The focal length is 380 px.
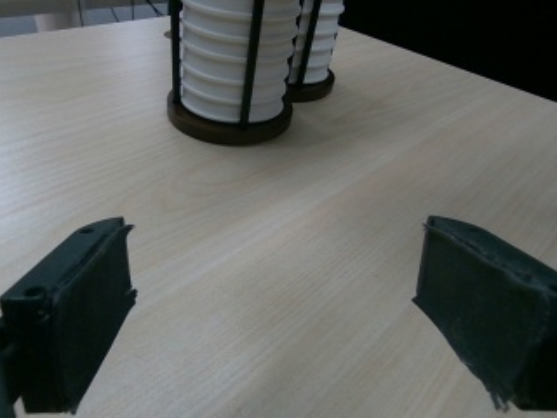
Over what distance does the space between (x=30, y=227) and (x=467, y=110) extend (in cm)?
41.2

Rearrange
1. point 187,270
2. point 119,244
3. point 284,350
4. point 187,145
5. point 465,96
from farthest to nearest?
point 465,96 > point 187,145 > point 187,270 > point 284,350 > point 119,244

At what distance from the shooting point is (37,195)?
214 millimetres

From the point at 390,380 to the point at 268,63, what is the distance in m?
0.210

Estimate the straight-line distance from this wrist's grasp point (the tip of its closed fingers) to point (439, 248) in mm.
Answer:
44

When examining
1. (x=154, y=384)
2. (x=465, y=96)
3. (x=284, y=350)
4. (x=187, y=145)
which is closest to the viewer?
(x=154, y=384)

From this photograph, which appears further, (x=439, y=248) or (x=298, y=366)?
(x=298, y=366)

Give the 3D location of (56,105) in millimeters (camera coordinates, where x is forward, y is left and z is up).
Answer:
(298, 185, 86)

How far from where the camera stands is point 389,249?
229 mm

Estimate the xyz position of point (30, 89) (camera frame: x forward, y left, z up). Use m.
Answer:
(0.313, 0.218, 0.105)

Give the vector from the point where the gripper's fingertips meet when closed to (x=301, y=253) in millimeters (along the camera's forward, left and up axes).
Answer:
(100, -13, -17)

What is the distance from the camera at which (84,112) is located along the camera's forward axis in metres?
0.295

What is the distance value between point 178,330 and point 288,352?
0.163ft

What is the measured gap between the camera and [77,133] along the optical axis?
10.65 inches

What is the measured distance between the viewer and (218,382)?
0.151 metres

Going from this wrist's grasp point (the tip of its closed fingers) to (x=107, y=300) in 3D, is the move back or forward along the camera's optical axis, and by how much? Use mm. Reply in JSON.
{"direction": "back", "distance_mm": 34}

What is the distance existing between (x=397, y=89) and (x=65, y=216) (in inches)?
14.27

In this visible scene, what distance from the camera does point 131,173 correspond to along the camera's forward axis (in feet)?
0.802

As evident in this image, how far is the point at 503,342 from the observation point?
0.074 m

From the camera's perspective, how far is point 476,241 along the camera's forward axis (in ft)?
0.277

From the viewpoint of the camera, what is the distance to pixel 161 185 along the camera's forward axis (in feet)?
0.788

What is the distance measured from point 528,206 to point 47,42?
0.490 meters

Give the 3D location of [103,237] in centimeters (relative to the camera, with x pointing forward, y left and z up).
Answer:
(8.2, 3.9, -0.6)

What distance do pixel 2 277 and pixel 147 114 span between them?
0.181 m

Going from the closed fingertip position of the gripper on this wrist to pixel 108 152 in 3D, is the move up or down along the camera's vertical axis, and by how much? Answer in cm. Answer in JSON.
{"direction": "up", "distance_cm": 4.8}

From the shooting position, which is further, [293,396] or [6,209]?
[6,209]

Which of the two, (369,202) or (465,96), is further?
(465,96)
